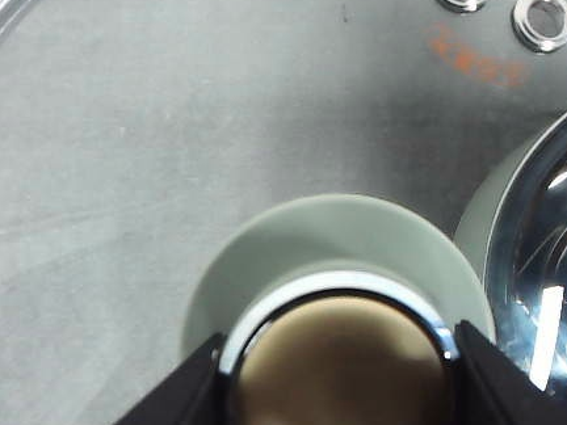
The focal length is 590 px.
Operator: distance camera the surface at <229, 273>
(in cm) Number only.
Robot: 11.9
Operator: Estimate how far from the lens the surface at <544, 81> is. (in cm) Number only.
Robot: 42.7
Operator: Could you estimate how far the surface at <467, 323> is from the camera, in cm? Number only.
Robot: 10.1
